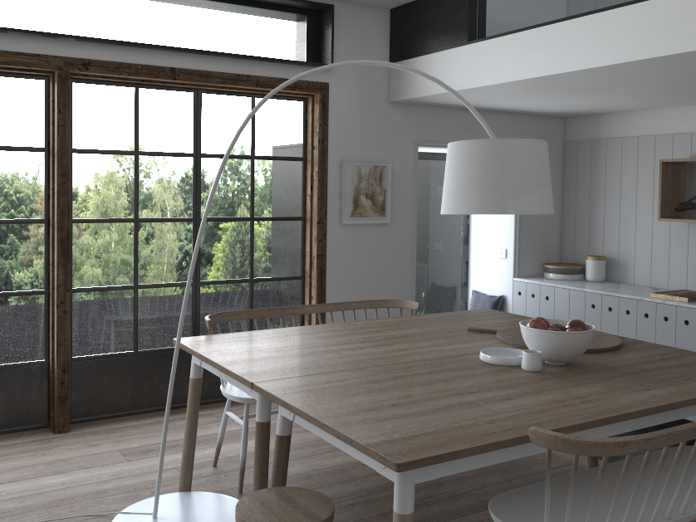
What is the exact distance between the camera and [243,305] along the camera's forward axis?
517 centimetres

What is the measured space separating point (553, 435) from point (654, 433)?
0.29 m

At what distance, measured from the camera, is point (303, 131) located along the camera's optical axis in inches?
208

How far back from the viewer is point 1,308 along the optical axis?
14.2 feet

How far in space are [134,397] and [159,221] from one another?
1157mm

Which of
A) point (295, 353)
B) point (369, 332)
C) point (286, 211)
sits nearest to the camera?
point (295, 353)

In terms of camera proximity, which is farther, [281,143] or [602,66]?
[281,143]

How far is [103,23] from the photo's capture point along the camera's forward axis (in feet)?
14.6

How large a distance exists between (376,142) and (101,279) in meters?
2.20

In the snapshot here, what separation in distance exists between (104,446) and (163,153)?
1.84 m

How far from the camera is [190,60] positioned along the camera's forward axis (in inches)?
183

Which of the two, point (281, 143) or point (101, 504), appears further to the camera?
point (281, 143)

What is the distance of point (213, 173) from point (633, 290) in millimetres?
3271

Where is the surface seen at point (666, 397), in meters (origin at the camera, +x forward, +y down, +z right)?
(2.69, 0.49, 1.15)

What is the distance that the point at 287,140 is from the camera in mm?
5227

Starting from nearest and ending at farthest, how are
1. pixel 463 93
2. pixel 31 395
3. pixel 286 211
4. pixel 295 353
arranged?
pixel 295 353, pixel 31 395, pixel 463 93, pixel 286 211

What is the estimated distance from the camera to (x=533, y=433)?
2.14 m

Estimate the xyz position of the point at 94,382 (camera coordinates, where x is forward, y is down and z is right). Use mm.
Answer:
(4669, 765, -1604)

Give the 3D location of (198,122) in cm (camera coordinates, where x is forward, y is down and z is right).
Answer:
(486, -93, -101)

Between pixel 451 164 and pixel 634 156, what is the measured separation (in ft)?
11.7

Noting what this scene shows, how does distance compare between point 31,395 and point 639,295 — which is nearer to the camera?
point 31,395

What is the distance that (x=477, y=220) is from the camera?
21.9 ft

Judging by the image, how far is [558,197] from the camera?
6527mm
